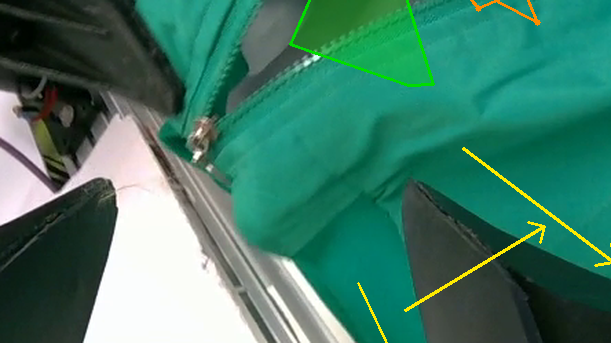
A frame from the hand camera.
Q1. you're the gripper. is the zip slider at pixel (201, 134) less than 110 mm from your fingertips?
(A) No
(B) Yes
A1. (B) Yes

